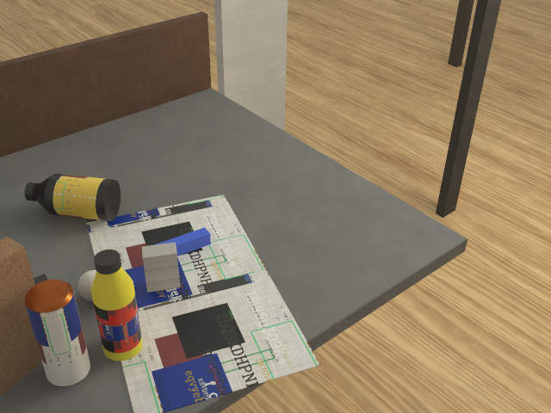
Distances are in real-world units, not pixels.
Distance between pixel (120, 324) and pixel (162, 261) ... 134 millimetres
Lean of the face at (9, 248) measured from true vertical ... 90 degrees
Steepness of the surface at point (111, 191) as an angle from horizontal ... 89 degrees
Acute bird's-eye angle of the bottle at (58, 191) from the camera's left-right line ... 9 degrees
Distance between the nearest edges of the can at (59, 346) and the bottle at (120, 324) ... 21 millimetres
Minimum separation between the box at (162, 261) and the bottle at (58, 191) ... 145 millimetres
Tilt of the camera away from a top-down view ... 54 degrees
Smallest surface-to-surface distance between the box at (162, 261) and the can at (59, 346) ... 133 millimetres
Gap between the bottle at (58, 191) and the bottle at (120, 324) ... 230 millimetres
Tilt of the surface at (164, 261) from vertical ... 0 degrees
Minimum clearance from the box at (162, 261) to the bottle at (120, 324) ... 76 millimetres
